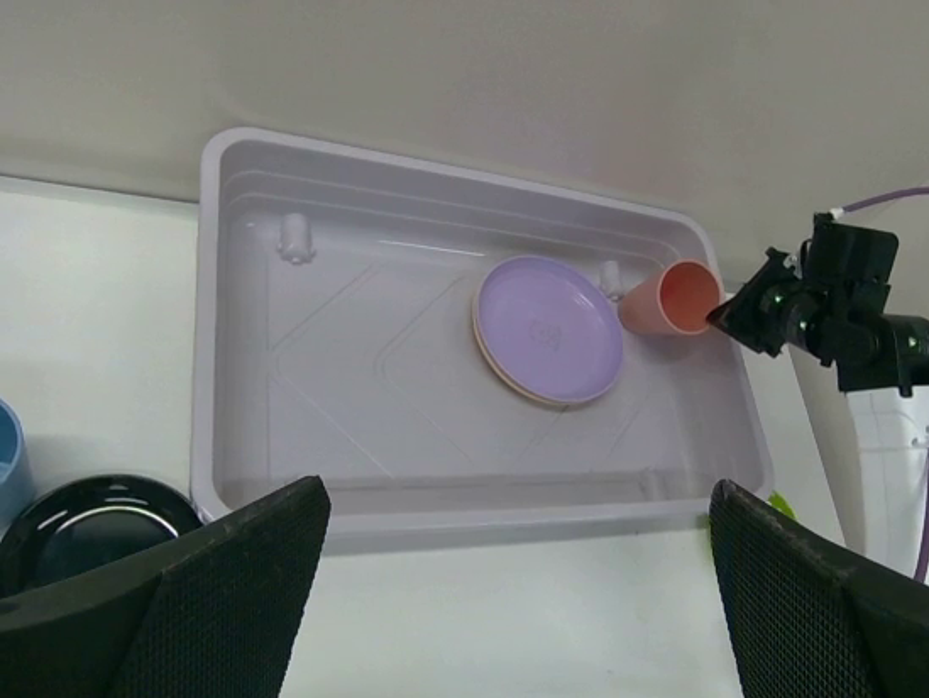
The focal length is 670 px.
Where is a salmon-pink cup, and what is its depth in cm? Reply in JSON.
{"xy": [674, 300], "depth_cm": 81.5}
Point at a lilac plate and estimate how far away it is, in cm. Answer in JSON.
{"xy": [547, 326], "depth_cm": 82.1}
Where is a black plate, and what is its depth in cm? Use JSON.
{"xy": [95, 520], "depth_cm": 54.0}
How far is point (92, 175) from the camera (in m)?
0.650
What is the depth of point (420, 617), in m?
0.640
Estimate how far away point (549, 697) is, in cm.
66.7
